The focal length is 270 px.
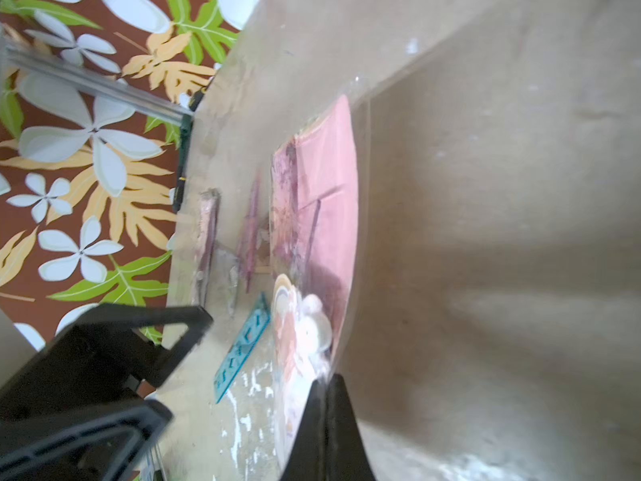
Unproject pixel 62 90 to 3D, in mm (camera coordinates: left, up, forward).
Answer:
(586, 317, 618)

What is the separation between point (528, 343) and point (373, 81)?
0.156 metres

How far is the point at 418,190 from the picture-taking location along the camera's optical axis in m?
0.136

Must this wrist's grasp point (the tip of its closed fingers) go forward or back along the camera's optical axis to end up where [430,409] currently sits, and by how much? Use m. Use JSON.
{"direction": "forward", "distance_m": 0.024}

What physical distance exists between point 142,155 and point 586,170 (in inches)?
33.52

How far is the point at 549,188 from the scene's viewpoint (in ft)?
0.311

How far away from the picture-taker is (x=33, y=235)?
57.8 centimetres

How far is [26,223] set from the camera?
0.573 meters

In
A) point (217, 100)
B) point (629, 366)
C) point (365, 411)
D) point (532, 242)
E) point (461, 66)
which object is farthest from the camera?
point (217, 100)

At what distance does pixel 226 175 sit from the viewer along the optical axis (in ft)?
1.312

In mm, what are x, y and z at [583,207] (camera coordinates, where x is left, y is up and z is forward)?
(-86, 10, 87)

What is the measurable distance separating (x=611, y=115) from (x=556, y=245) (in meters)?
0.041

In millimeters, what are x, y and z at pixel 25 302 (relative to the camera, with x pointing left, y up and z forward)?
(613, -121, 567)

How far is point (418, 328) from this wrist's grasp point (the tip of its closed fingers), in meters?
0.057

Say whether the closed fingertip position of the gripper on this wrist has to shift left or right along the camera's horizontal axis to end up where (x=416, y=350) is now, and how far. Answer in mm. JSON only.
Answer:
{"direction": "right", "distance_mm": 44}

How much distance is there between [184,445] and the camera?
0.419 m

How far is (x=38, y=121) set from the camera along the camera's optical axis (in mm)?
592

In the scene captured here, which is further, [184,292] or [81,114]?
[81,114]

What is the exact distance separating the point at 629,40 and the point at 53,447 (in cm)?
24.6

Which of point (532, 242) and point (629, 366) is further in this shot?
point (532, 242)

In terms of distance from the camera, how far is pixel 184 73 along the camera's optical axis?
1.994ft

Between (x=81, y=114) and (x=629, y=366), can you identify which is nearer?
(x=629, y=366)

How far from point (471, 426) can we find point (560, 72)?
128mm

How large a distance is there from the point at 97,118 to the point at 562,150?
2.869 feet

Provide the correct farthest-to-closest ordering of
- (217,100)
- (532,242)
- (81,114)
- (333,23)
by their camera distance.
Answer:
(81,114) > (217,100) > (333,23) > (532,242)

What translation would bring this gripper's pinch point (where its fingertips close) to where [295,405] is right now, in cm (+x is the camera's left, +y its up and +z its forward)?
(1.2, -1.2, 1.6)

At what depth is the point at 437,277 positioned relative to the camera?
123 millimetres
